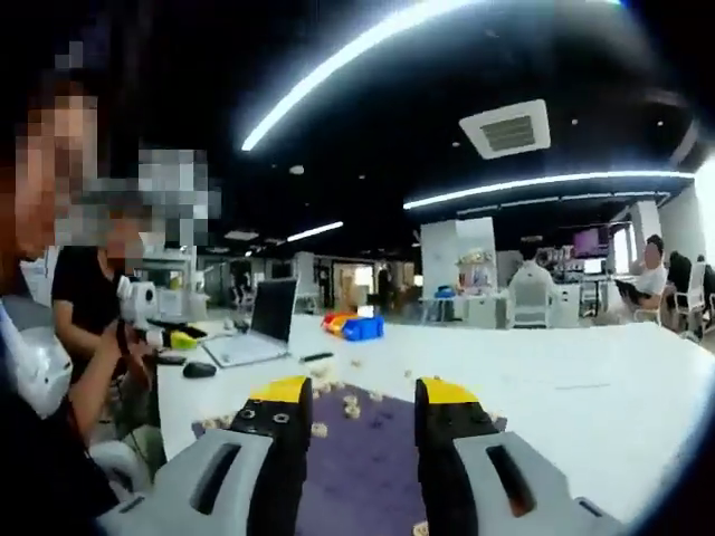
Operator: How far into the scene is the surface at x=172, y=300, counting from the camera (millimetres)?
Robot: Somewhere near 1642 millimetres.
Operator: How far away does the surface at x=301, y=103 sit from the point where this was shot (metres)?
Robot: Roughly 1.834 metres.
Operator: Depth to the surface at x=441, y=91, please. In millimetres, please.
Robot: 1606 millimetres or so.
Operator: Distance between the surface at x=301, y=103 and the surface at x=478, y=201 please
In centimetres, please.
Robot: They're about 407.7 centimetres apart.
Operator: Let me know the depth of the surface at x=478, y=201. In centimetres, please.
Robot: Its depth is about 447.9 centimetres.
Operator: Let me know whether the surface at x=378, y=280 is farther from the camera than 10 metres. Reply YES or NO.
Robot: NO
